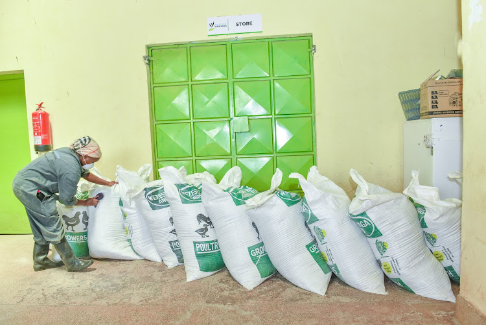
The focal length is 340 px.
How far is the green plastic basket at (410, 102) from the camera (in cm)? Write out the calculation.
Endpoints: (409, 90), (409, 120)
Real size ≈ 27.6 cm
Size in the image = 120 − 90 = 30 px
Depth = focal length × real size / size in the image = 340 × 27.6 / 30 = 312.8 cm
